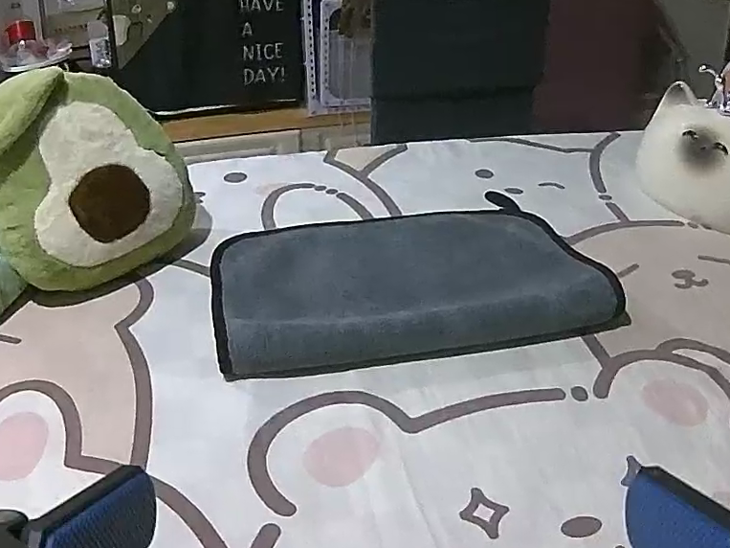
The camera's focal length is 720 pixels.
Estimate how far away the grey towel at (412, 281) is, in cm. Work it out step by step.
Actual size ≈ 29.6 cm
Edges: (213, 309), (588, 258)
Size in the image = √((588 − 213)² + (309 − 258)²) = 378 px
Distance from the camera = focal length × actual size ÷ size in the image = 720 × 29.6 ÷ 378 = 56.4 cm
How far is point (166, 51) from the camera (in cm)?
209.2
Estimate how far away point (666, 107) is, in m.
0.681
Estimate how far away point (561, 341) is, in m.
0.513
